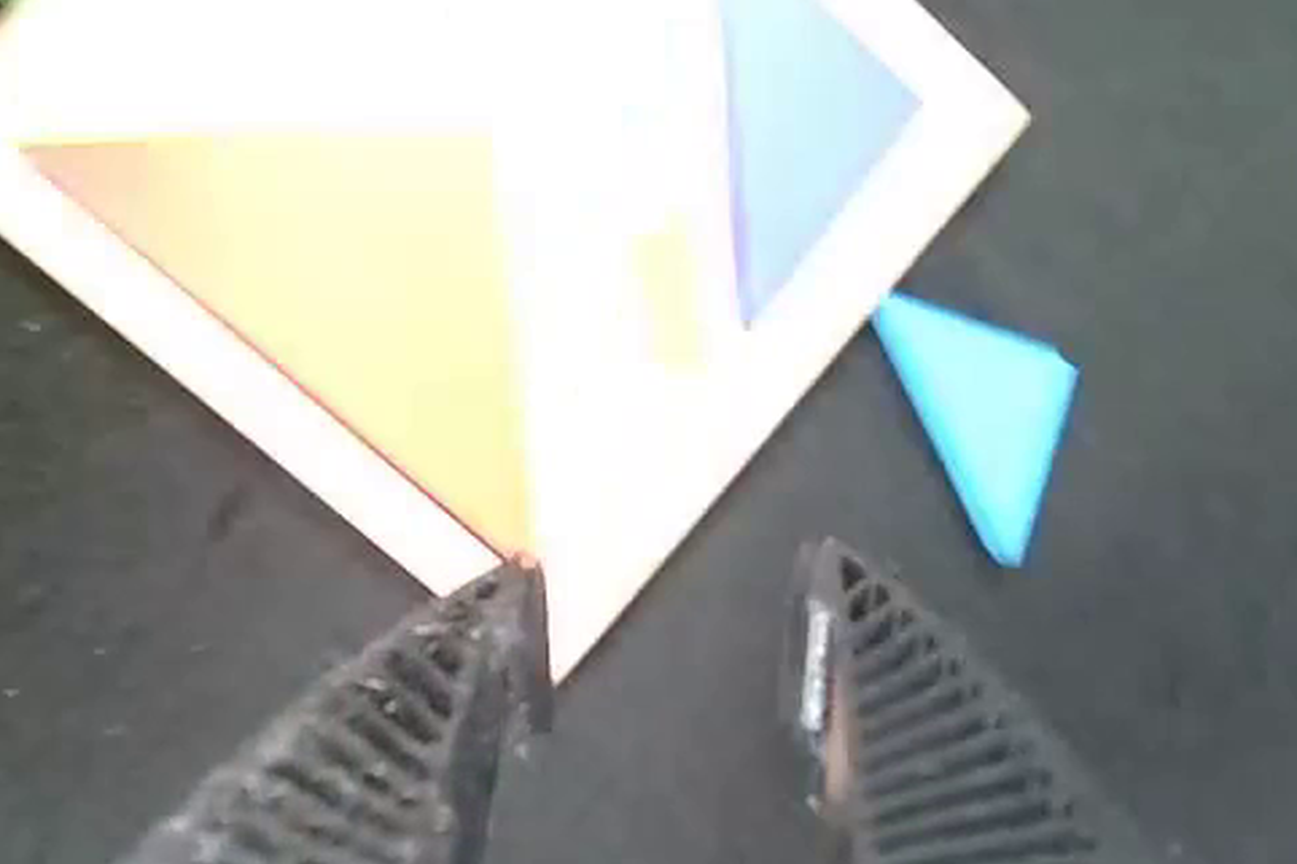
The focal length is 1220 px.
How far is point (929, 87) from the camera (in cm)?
20.1
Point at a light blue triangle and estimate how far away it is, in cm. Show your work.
Position in the image: (988, 410)
Edge pixels: (928, 442), (1075, 369)
Apparent size = sqrt((1075 - 928)^2 + (442 - 369)^2) = 164 px
True size: about 2.7 cm
Depth = focal length * true size / apparent size = 1220 * 2.7 / 164 = 20.1 cm
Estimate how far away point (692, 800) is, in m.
0.20
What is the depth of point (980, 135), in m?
0.20
